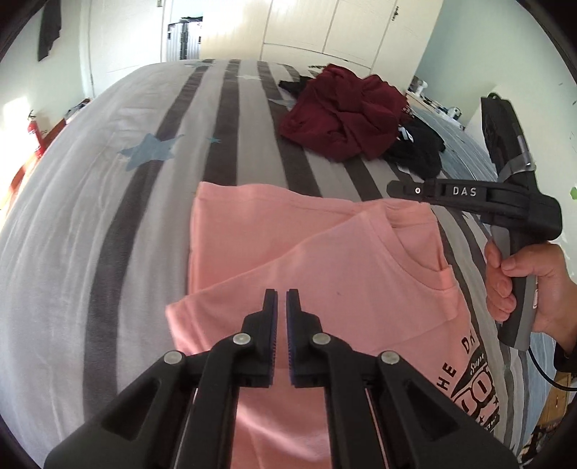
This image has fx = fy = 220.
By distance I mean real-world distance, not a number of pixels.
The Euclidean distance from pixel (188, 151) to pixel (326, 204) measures 7.9 inches.
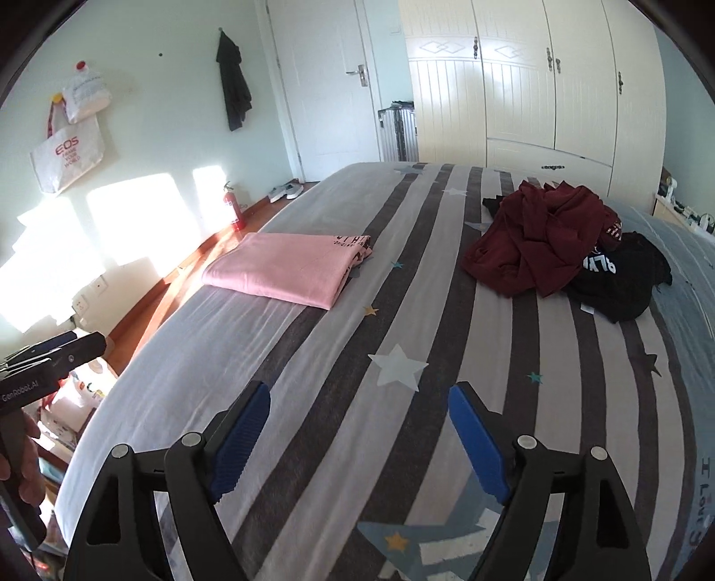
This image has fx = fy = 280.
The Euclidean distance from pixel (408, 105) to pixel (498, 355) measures 70.7 inches.
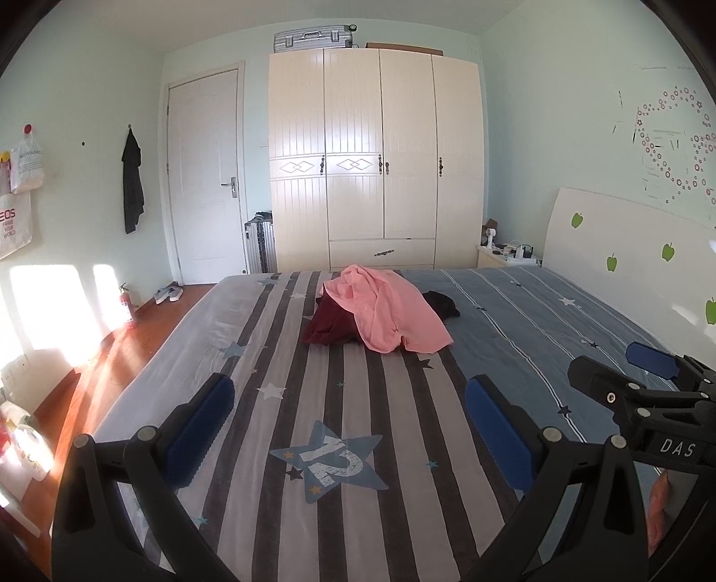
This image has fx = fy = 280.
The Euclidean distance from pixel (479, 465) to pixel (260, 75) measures 116.1 inches.
